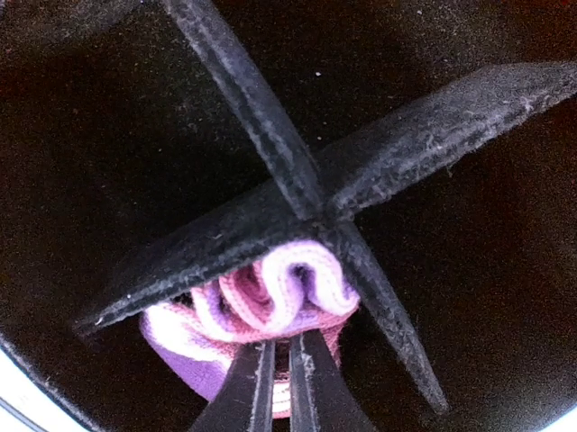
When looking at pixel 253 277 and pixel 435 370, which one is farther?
pixel 435 370

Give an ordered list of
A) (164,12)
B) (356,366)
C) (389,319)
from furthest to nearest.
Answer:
(356,366) → (164,12) → (389,319)

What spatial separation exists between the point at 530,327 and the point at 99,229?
0.522 ft

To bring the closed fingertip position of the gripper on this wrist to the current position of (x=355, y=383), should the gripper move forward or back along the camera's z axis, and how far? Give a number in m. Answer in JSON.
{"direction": "forward", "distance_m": 0.024}

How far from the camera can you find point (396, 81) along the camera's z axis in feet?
0.295

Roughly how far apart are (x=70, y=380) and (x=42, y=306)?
0.070 feet

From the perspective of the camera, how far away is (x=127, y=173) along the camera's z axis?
10.7 cm

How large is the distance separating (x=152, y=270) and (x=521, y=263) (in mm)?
140

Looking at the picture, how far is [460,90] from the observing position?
2.86 inches

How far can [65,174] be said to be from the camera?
0.296ft

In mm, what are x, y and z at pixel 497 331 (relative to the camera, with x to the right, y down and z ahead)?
(81, 43, 89)

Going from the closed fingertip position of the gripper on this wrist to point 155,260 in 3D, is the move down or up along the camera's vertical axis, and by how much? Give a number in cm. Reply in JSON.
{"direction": "up", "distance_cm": 1.7}

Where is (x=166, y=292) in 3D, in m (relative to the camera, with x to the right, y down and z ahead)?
(-0.025, 0.016, 0.063)

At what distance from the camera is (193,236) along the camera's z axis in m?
0.086

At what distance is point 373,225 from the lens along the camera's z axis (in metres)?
0.110

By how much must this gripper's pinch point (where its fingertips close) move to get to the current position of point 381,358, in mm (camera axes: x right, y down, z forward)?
(38, 25, 25)

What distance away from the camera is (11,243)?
6.2 centimetres

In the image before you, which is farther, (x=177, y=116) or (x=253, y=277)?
(x=177, y=116)

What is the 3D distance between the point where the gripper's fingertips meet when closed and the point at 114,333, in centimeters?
5.2

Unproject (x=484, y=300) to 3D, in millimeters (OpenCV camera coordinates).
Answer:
(83, 34, 103)

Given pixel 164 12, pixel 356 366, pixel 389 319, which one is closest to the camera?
pixel 389 319

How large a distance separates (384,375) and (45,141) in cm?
14.8

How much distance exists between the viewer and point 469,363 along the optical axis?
0.085m

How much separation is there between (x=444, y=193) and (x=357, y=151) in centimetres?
5.3

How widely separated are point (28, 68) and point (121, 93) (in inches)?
1.41

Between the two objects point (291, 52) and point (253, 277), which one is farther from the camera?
point (291, 52)

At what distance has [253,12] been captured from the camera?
0.085 meters
